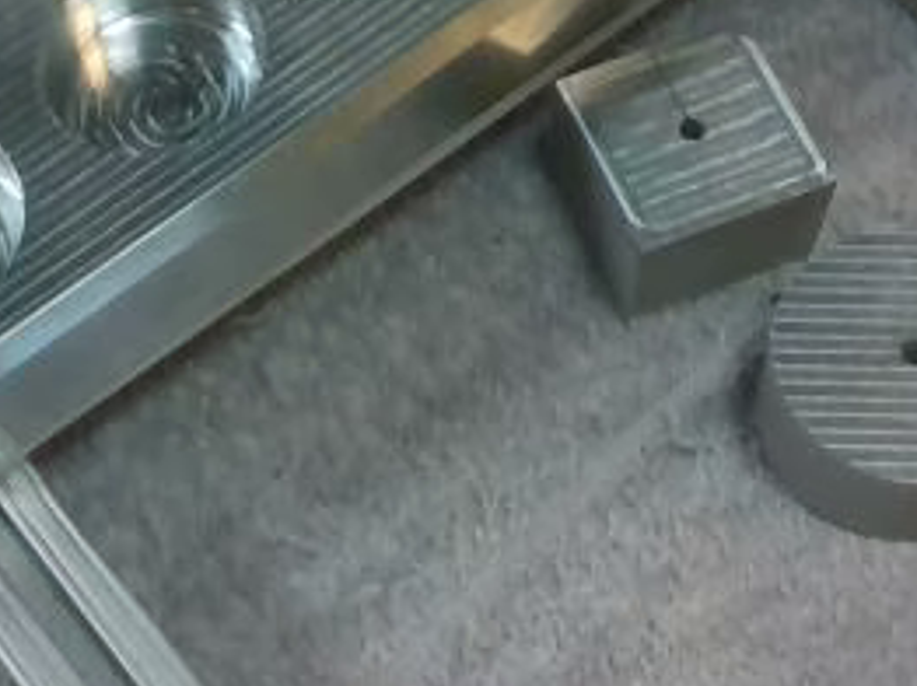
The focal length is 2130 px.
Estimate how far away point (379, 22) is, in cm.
37.8
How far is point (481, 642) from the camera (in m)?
0.38
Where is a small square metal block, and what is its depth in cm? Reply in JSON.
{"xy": [691, 173], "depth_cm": 39.0}
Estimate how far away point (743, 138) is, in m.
0.39
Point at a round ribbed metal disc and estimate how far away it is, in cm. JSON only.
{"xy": [911, 390], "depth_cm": 36.8}
